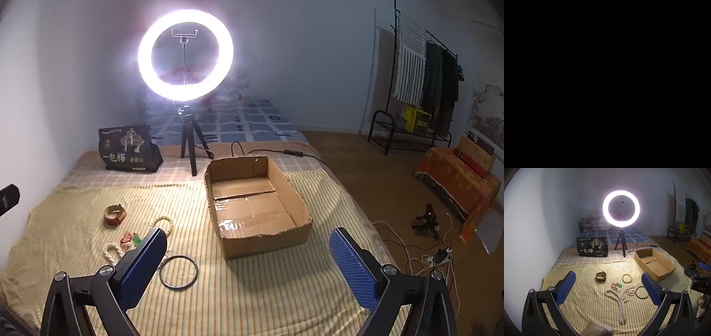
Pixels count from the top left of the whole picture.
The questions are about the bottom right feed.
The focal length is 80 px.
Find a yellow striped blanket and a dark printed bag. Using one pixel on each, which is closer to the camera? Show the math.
Yellow striped blanket: at (584, 305), depth ≈ 26.9 cm
Dark printed bag: at (592, 248), depth ≈ 58.2 cm
Compare the depths: 26.9 < 58.2
Answer: yellow striped blanket
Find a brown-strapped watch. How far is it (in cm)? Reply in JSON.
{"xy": [601, 277], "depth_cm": 41.9}
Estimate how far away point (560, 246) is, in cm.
64.7
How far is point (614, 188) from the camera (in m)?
1.305
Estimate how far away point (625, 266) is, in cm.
48.0
